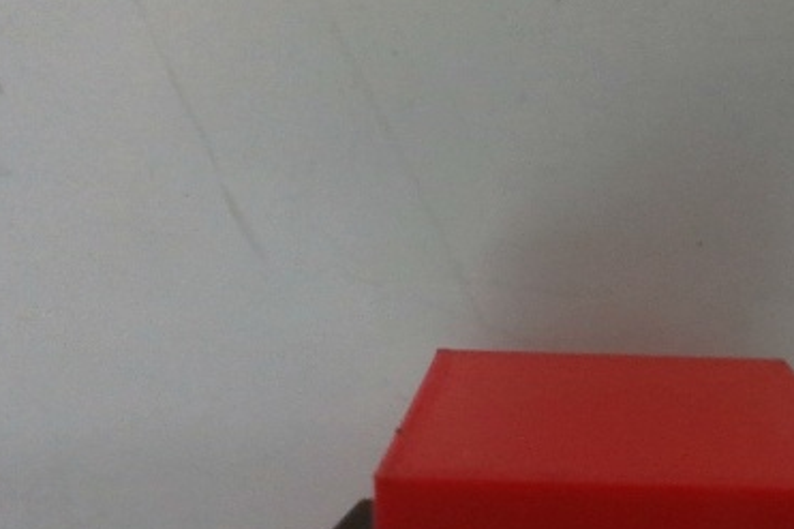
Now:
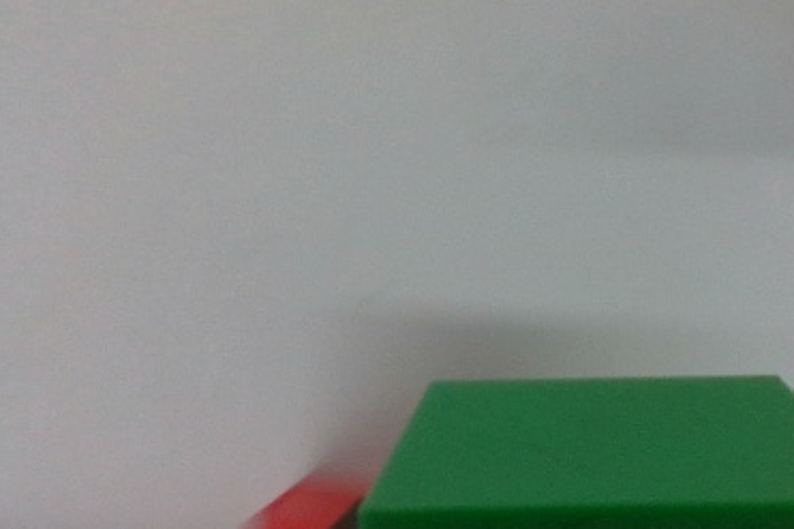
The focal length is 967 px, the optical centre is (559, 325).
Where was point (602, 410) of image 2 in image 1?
moved
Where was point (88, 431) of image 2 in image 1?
[101, 283]
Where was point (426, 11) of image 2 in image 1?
out of view
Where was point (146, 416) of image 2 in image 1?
[192, 251]
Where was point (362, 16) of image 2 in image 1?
out of view
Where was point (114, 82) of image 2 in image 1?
out of view
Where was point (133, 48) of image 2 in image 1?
out of view
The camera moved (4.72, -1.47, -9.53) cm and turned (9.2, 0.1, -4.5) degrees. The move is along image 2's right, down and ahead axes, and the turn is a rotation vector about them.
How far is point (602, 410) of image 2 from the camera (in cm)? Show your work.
Same point in image 1: it moved, so can't triangulate
Depth ≈ 14.5 cm
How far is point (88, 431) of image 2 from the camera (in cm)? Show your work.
Same point in image 1: (101, 283)
Lens distortion: small
With the camera's turn undone = (101, 283) rotated by (-9.2, -0.1, 4.5) degrees = (96, 402)
Disparity in y = 402 − 431 = -29 px
Pixels from centre = 402 − 325 = 77 px
Depth = (focal length × move down − pixels from centre × move ahead) / disparity = (967 × (-1.47) − 77 × (-9.53)) / (-29) = (-1421.49 − (-733.81)) / (-29) = -687.68 / (-29) = 23.7 cm
